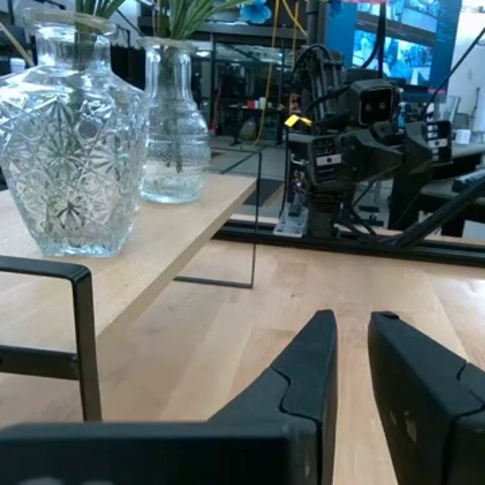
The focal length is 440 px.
wrist-cam vertical offset from the gripper axis to the vase at <66, 113> = 44mm up.
lateral correction for the vase at <66, 113> = 129mm left.
